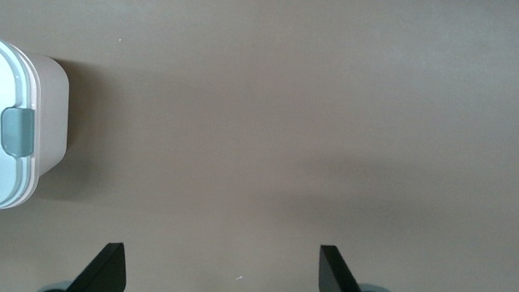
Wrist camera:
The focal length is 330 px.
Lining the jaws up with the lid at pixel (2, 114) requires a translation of 30.5 cm left and 5.3 cm up.
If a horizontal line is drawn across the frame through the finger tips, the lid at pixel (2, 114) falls above it.
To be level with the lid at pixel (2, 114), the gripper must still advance 27.4 cm.
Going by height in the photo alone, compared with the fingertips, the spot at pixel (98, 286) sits lower.
